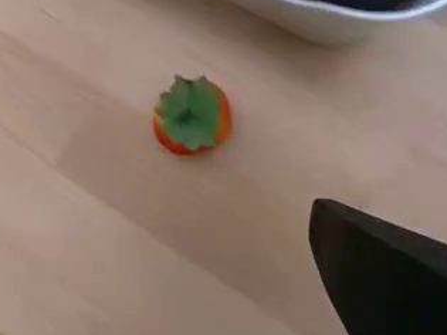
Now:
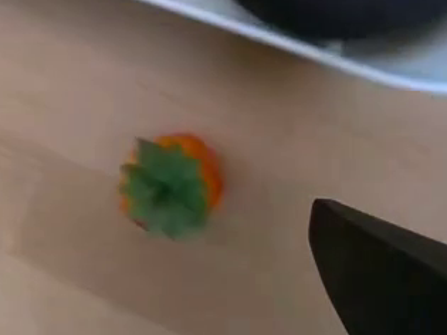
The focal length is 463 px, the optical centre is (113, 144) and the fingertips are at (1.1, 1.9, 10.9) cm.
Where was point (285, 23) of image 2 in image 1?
out of view
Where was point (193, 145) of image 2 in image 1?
[217, 91]
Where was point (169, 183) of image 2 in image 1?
[193, 110]
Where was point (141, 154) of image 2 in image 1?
[177, 86]
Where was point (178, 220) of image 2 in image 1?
[194, 137]
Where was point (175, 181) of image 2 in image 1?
[198, 110]
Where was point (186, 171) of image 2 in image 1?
[208, 103]
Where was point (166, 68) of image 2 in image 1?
[204, 37]
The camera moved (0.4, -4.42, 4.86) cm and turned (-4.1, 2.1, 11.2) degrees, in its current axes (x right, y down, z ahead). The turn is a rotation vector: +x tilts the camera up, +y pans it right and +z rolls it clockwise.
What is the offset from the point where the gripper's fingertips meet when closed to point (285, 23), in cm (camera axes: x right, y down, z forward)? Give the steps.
In image 1: out of view, so can't triangulate
Estimated depth ≈ 11.2 cm
Right of the camera = (x - centre x) * depth / focal length = (285 - 113) * 11.2 / 463 = 4.2 cm
Down from the camera = (y - centre y) * depth / focal length = (23 - 144) * 11.2 / 463 = -2.9 cm
From the fingertips = (right, down, depth) - fingertips = (4.2, -2.9, 11.2) - (1.1, 1.9, 10.9) = (3.1, -4.8, 0.3) cm
Is that point where the fingertips would close? no
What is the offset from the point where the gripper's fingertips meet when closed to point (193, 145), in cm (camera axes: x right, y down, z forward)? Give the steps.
In image 1: (217, 91)
Lens distortion: small
Without the rotation = (217, 91) rotated by (4.1, -2.1, -11.2) degrees = (185, 40)
Disparity in y = 40 - 145 = -105 px
Pixels from centre = 40 - 144 = -104 px
Depth = (focal length * move down - pixels from centre * move ahead) / disparity = (463 * (-4.42) - (-104) * 4.86) / (-105) = (-2046.46 - (-505.44)) / (-105) = -1541.02 / (-105) = 14.7 cm
Right of the camera = (x - centre x) * depth / focal length = (193 - 113) * 14.7 / 463 = 2.5 cm
Down from the camera = (y - centre y) * depth / focal length = (145 - 144) * 14.7 / 463 = 0.0 cm
From the fingertips = (right, down, depth) - fingertips = (2.5, 0.0, 14.7) - (1.1, 1.9, 10.9) = (1.4, -1.9, 3.8) cm
Is that point where the fingertips would close? no
